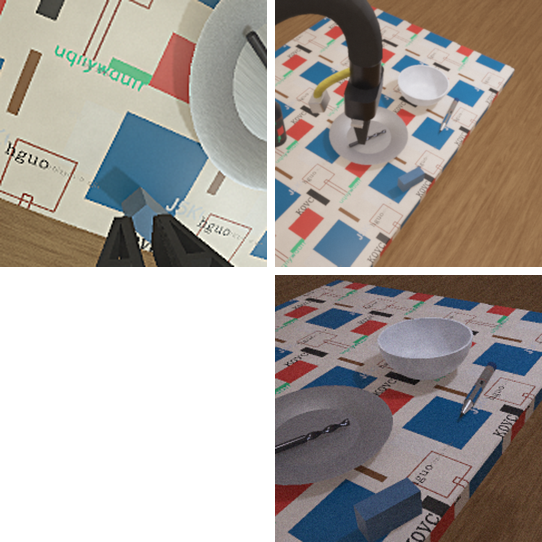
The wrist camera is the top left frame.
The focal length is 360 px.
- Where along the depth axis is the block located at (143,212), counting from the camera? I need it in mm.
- 279 millimeters.
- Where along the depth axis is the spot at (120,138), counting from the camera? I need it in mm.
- 290 millimeters.
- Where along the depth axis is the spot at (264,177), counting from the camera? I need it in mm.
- 307 millimeters.
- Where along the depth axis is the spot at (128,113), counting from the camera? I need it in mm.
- 284 millimeters.
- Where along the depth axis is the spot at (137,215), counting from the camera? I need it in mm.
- 280 millimeters.
